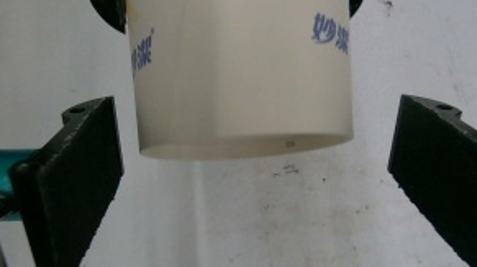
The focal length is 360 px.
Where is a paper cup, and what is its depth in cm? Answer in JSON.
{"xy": [241, 54], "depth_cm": 7.3}
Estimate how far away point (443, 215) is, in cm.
8.5
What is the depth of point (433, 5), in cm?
26.1
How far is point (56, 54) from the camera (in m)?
0.199
